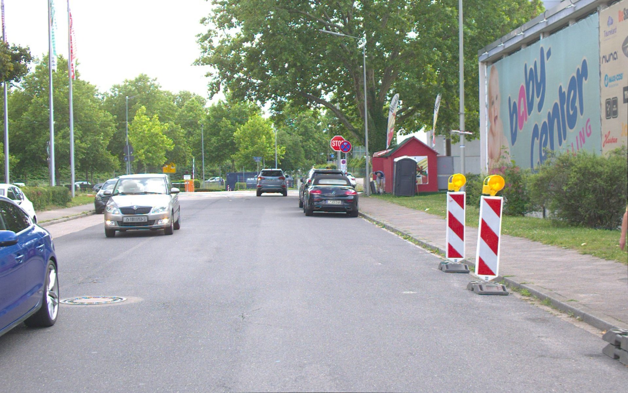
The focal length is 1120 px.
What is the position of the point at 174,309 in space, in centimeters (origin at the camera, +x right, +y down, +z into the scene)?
(-152, 129, 1237)

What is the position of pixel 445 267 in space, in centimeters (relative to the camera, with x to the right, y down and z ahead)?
(212, 117, 1775)

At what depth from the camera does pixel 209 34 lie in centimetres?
7067

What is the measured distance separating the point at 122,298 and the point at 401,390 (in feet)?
20.9

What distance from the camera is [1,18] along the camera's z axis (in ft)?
185

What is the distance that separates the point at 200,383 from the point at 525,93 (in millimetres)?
41634

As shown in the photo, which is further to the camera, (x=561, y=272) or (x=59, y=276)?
(x=561, y=272)

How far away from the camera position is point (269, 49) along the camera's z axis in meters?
65.0

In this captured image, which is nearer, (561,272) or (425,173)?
(561,272)

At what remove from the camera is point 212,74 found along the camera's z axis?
228 feet

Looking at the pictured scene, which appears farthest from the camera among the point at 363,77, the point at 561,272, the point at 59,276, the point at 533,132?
the point at 363,77

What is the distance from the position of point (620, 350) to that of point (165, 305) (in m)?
5.49

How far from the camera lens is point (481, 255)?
580 inches

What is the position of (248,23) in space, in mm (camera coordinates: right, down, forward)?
(-3404, -8997, 60003)

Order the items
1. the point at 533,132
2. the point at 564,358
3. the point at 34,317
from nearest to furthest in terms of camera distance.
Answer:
the point at 564,358 → the point at 34,317 → the point at 533,132

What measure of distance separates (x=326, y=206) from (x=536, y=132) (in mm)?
12654

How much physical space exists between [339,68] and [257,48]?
1121cm

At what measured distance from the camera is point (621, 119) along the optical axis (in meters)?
34.9

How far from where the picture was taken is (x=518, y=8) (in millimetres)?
60532

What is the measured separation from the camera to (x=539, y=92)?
149 ft

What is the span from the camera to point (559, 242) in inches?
845

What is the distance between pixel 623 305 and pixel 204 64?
57.8 m

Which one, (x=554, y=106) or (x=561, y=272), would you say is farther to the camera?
(x=554, y=106)
